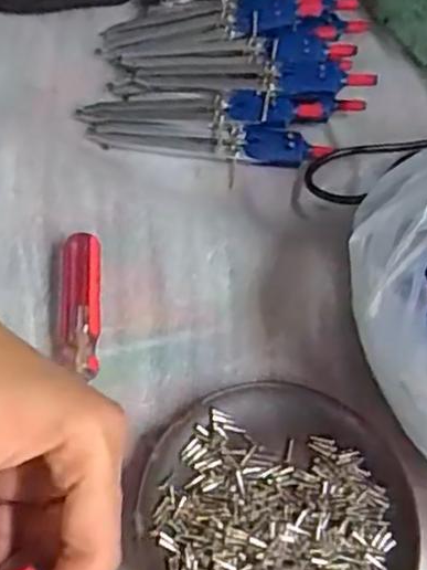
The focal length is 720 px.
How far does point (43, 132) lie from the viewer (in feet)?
1.44

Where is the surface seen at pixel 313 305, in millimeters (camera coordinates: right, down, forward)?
(52, 10, 371)

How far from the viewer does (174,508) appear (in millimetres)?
316

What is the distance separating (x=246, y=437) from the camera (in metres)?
0.34

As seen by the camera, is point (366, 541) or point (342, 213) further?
point (342, 213)

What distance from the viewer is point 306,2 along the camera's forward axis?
48.0 centimetres

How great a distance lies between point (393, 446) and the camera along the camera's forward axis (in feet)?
1.10

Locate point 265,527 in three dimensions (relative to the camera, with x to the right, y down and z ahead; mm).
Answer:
(22, 102, 313)

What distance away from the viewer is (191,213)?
1.321 ft

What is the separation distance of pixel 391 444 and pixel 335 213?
14.5 centimetres

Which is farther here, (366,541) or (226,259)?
(226,259)

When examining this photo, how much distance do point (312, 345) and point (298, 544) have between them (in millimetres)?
94

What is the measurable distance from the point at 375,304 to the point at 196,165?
0.18 metres

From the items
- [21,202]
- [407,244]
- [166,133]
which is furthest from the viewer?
[166,133]

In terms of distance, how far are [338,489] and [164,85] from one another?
0.27 m

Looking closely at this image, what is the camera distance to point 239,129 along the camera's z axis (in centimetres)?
44.3

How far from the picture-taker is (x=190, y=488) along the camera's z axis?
1.054ft

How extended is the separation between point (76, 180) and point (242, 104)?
0.373 feet

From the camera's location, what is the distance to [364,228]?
32.4 cm

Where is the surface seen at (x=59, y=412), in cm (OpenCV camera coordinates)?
(-5.1, 4.2, 24.1)

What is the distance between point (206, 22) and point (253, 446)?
0.956ft

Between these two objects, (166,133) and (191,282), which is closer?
(191,282)

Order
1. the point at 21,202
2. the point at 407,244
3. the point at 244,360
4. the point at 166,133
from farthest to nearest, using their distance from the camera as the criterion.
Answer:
the point at 166,133
the point at 21,202
the point at 244,360
the point at 407,244
